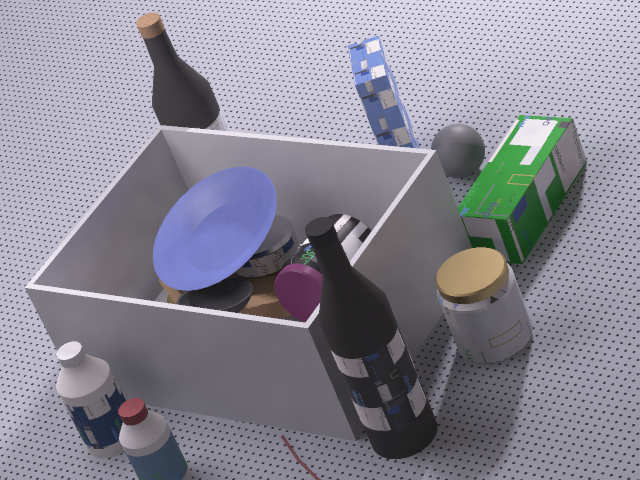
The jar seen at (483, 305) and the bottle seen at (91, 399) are 0.46 m apart.
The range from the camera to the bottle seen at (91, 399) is 2.80 m.
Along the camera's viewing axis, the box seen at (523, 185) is 2.88 m out.
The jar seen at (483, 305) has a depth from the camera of 2.71 m.
